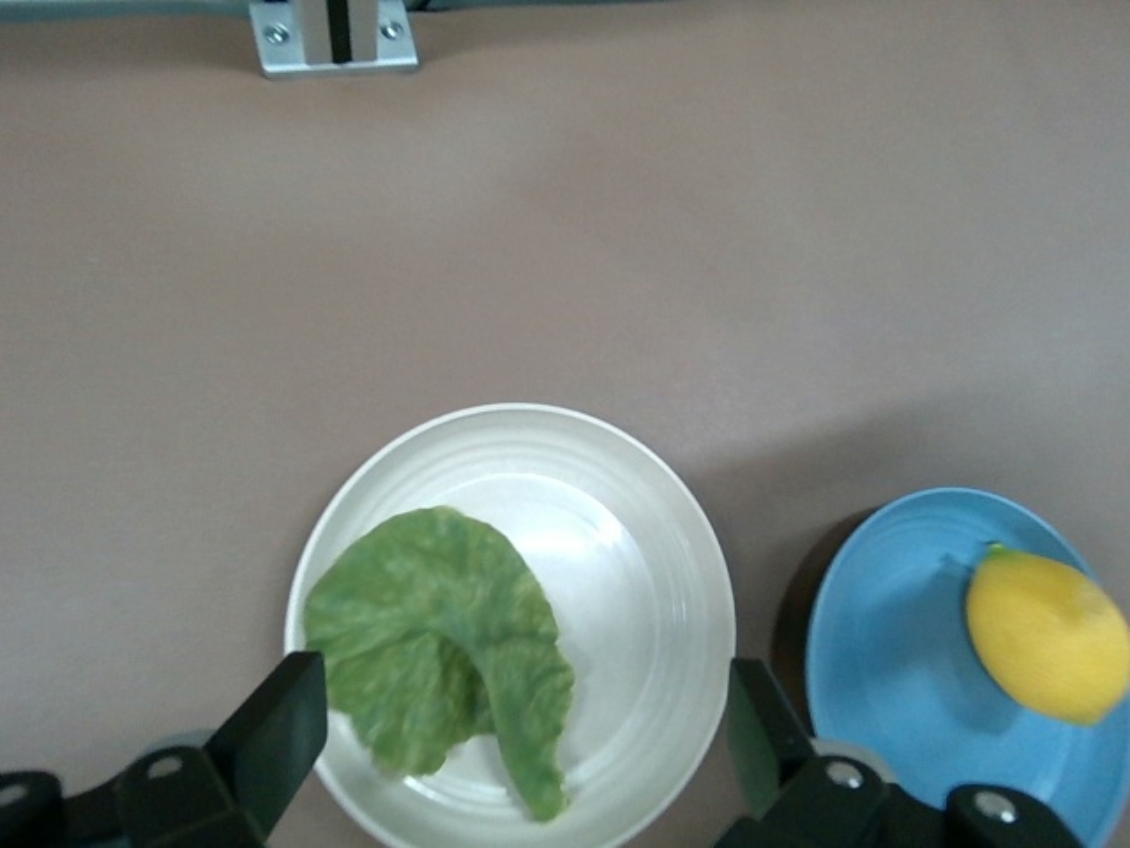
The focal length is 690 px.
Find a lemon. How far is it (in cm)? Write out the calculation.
Location: (1049, 635)
Edges: (1026, 706), (1071, 568)
Apparent size = √((1071 - 1026)² + (706 - 568)²) = 145 px
Real size ≈ 7.0 cm
Depth = focal length × real size / apparent size = 690 × 7.0 / 145 = 33.3 cm
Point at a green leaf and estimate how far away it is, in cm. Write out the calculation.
Location: (429, 619)
Edges: (347, 714), (557, 636)
Apparent size = √((557 - 347)² + (714 - 636)²) = 224 px
Real size ≈ 9.3 cm
Depth = focal length × real size / apparent size = 690 × 9.3 / 224 = 28.6 cm
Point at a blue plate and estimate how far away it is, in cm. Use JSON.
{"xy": [901, 688], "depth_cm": 35.0}
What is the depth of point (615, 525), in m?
0.34
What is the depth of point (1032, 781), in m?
0.35
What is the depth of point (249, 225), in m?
0.33
